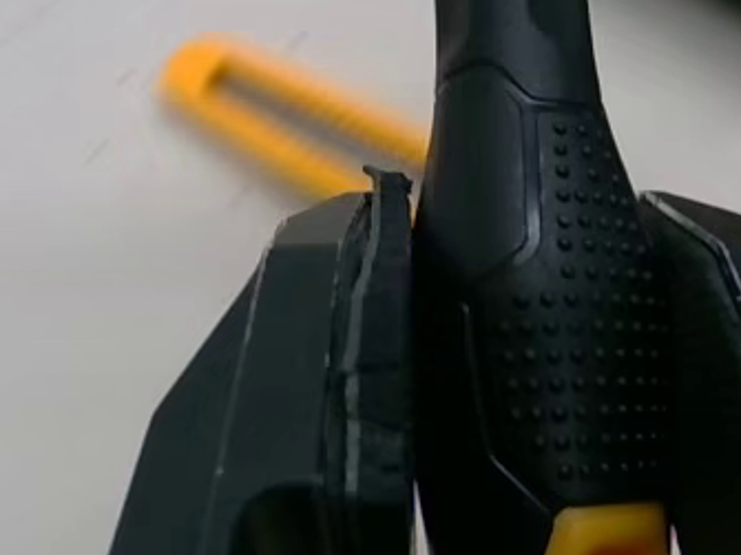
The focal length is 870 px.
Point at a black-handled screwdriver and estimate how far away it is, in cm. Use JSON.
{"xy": [525, 299], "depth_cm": 7.5}
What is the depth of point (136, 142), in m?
0.285
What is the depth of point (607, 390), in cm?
7.4
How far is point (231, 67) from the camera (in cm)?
28.4
